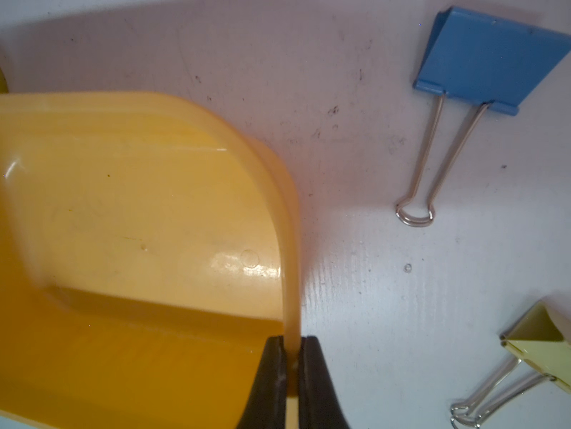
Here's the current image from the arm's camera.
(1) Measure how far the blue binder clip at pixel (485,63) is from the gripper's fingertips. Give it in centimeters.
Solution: 14.4 centimeters
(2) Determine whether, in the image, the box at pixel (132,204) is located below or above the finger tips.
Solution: Above
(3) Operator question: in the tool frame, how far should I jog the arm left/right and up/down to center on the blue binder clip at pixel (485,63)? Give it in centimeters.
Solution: Right by 8.4 centimeters; up by 9.6 centimeters
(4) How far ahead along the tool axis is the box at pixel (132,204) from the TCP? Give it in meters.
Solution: 0.086 meters
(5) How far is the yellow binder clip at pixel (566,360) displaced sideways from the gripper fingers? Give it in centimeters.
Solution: Right by 14.9 centimeters
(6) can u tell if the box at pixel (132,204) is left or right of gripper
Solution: Left
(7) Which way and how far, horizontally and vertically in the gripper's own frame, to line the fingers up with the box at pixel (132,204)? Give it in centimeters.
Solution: Left by 11.5 centimeters; up by 2.0 centimeters
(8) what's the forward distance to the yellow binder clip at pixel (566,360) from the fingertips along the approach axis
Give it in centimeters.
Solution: 2.5 centimeters
